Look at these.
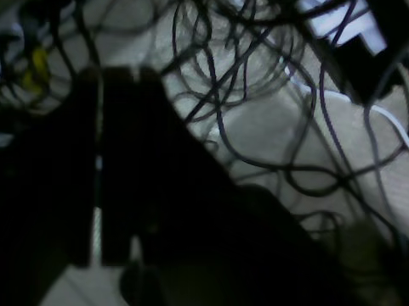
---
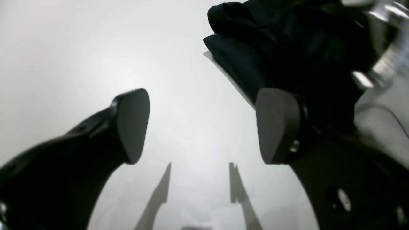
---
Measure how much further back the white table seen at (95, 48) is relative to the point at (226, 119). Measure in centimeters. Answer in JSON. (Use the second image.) {"value_cm": 4.3}
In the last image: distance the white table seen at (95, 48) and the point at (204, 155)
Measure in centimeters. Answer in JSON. {"value_cm": 26.3}
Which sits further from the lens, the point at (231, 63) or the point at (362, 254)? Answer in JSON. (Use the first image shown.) {"value": "point at (362, 254)"}
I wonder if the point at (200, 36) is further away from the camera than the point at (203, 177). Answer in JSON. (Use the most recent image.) {"value": true}
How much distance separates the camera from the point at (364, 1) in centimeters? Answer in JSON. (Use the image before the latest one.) {"value_cm": 69.0}
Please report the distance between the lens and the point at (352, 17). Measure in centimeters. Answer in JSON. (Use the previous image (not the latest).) {"value_cm": 69.5}
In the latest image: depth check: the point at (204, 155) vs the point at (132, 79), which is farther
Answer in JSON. {"value": "point at (132, 79)"}
